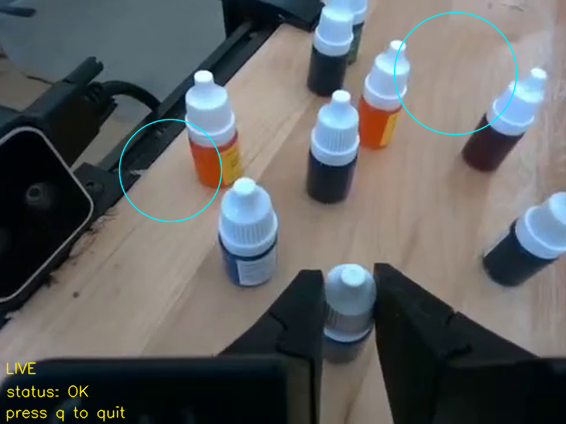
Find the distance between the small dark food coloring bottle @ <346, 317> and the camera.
~3.7 in
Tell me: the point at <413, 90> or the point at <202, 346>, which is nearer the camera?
the point at <202, 346>
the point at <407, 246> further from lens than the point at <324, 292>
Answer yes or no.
yes
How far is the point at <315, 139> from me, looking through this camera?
~5.3 in
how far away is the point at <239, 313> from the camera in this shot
~5.2 in
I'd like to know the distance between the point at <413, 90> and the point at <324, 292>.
~5.9 in
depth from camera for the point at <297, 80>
~7.9 in
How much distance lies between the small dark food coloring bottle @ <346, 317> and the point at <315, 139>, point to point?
~2.6 in
